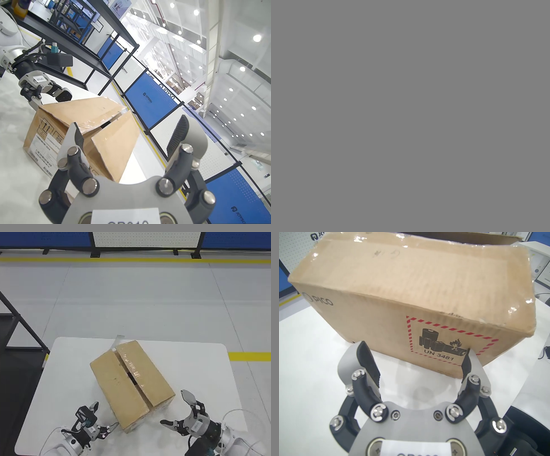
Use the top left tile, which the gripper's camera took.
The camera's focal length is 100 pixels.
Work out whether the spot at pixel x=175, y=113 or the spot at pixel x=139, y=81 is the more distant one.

the spot at pixel x=139, y=81

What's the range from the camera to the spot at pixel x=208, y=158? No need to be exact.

1.8 m

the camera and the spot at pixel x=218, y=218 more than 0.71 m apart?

yes

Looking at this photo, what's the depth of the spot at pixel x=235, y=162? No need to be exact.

1.6 m

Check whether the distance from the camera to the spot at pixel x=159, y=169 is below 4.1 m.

yes

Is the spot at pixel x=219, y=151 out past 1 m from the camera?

yes

